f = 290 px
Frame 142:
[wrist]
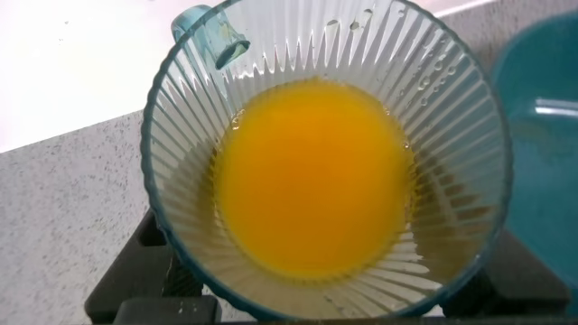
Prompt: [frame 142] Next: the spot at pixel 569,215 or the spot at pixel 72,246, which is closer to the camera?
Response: spot at pixel 569,215

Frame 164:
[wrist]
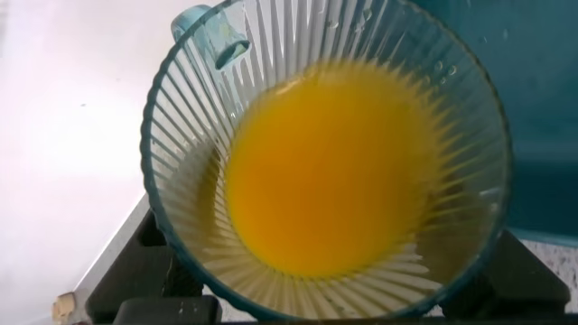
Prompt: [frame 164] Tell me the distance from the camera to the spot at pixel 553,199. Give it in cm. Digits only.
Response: 16.3

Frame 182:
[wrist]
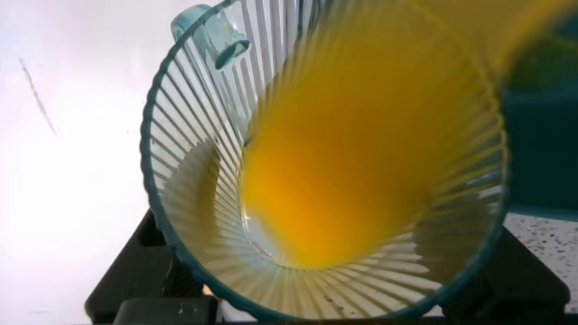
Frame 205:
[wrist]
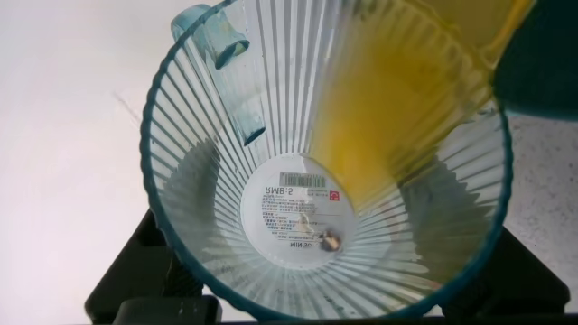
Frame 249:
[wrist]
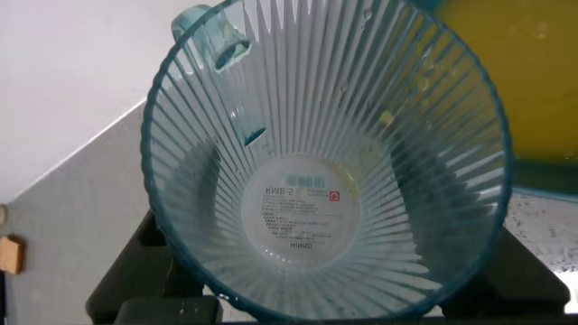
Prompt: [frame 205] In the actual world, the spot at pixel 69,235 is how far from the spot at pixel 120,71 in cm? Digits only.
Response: 16.9

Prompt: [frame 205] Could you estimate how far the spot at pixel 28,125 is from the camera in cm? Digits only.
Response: 26.4

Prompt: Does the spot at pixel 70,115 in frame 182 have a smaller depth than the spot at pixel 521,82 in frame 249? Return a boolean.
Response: False

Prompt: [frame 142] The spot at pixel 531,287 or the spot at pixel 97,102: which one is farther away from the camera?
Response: spot at pixel 97,102

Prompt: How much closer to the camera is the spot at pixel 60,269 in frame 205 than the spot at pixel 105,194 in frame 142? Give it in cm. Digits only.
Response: 5.8

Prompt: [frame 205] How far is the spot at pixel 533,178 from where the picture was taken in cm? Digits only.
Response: 23.8

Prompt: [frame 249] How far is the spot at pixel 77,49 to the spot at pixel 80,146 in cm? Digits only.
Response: 35.3

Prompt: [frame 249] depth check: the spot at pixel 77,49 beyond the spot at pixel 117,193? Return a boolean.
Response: False

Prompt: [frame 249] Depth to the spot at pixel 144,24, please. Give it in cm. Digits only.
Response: 38.3

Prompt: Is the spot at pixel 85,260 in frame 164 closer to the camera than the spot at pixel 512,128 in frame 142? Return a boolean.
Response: False

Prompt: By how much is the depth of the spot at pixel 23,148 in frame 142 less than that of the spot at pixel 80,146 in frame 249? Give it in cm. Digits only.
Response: 26.3

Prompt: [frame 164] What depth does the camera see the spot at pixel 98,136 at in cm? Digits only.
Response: 38.2

